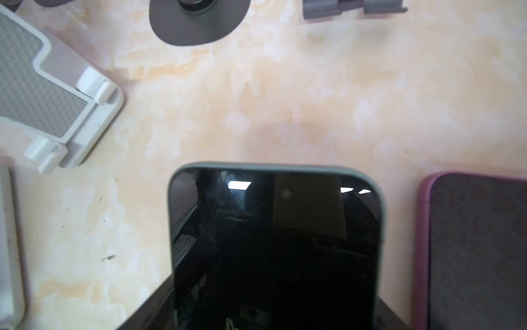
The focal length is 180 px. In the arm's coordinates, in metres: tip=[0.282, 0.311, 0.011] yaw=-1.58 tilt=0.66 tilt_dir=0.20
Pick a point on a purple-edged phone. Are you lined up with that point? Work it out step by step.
Purple-edged phone: pixel (471, 237)
Going straight down, the gripper lands at: (262, 265)
Gap right in the picture ≈ 0.099 m
Gap up in the picture ≈ 0.017 m
Picture right, in the arm's axes = (cos(yaw), sin(yaw)) = (cos(-1.58), sin(-1.58)) = (-0.009, -1.000)
Picture up, in the arm's axes = (-sin(yaw), cos(yaw)) = (1.000, -0.009)
Move = gap right * picture right + gap up * picture up = 0.099 * (-0.009, -1.000) + 0.017 * (1.000, -0.009) = (0.016, -0.099) m
Goal = tip + move = (0.282, 0.311) + (0.016, -0.099) = (0.298, 0.212) m
Length of the move = sqrt(0.016^2 + (-0.099)^2) = 0.100 m
Lined up (within 0.02 m)? 0.100 >= 0.02, so no
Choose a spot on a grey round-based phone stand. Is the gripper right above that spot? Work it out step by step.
Grey round-based phone stand: pixel (185, 22)
Going straight down, the gripper lands at: (262, 265)
Gap right in the picture ≈ -0.056 m
Gap up in the picture ≈ 0.156 m
Picture right, in the arm's axes = (cos(yaw), sin(yaw)) = (cos(-1.58), sin(-1.58)) = (-0.009, -1.000)
Picture up, in the arm's axes = (-sin(yaw), cos(yaw)) = (1.000, -0.009)
Move = gap right * picture right + gap up * picture up = -0.056 * (-0.009, -1.000) + 0.156 * (1.000, -0.009) = (0.157, 0.055) m
Goal = tip + move = (0.282, 0.311) + (0.157, 0.055) = (0.439, 0.366) m
Length of the move = sqrt(0.157^2 + 0.055^2) = 0.166 m
Lined up (within 0.02 m)? 0.166 >= 0.02, so no
